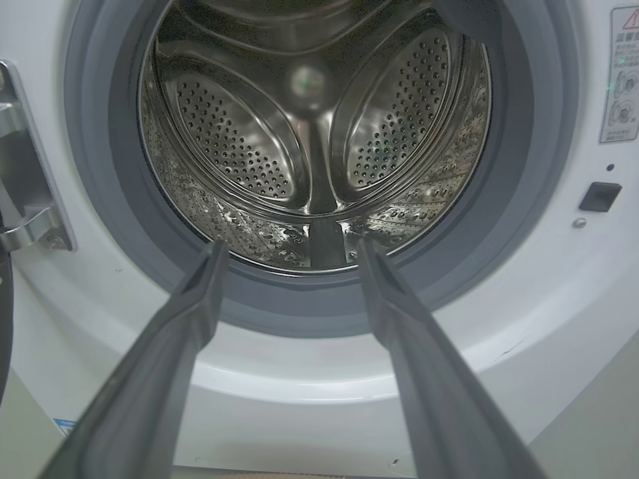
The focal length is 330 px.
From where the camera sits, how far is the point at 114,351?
30.4cm

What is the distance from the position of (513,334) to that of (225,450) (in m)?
0.373

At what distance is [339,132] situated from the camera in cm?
59.9

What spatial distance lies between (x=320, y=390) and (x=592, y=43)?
1.187 ft

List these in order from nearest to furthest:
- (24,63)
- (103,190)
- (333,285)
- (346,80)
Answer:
(24,63) < (103,190) < (333,285) < (346,80)

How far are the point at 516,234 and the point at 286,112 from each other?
437 mm

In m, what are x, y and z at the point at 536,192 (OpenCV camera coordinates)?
(0.153, -0.033, 0.237)

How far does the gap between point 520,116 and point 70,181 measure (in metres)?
0.322

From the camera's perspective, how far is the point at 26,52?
17.8 centimetres

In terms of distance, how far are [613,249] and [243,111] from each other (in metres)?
0.539

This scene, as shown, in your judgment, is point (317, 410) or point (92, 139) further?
point (317, 410)

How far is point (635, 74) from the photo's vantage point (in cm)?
19.5

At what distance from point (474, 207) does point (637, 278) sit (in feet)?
0.437

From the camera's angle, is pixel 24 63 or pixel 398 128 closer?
pixel 24 63

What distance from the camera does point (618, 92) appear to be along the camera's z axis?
0.201m

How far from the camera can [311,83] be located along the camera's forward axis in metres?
0.550

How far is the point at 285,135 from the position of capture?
595mm

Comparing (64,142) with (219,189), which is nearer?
(64,142)

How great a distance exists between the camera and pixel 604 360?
0.326 meters

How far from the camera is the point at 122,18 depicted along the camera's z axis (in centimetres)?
17.1

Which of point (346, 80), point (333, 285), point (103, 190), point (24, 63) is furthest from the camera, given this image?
point (346, 80)

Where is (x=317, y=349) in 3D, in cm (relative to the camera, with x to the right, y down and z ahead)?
(-0.3, 11.3, 33.8)

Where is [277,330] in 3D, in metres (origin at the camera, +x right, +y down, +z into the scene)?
(-0.041, 0.089, 0.319)
